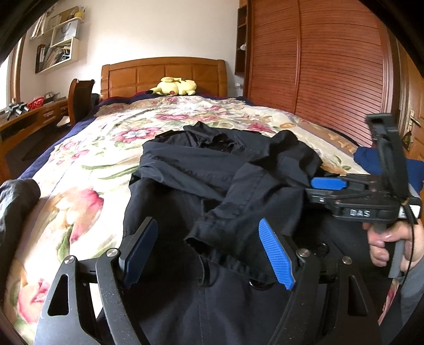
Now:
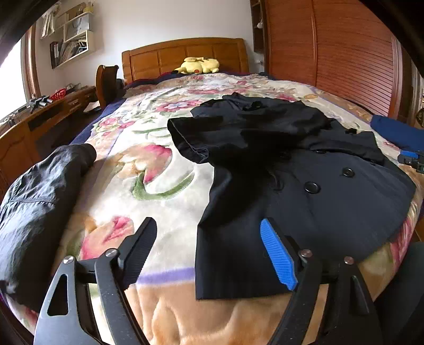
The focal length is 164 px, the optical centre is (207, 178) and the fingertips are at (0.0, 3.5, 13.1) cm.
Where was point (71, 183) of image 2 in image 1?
[11, 228]
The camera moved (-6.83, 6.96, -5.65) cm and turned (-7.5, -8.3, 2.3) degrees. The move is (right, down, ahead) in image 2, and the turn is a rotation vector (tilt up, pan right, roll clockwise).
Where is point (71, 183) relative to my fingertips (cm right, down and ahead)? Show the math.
Match in image 1: (11, 228)
Lens distortion: too large to triangulate
Depth by eye ≈ 21.6 cm
Right of the camera ≈ -24.2 cm
Down from the camera ≈ 0.8 cm
From the fingertips = (right, down, depth) - fingertips = (-24.2, 0.8, 21.6) - (0.0, 3.5, 13.1) = (-24.2, -2.7, 8.5) cm
Is that point where the fingertips would close? no
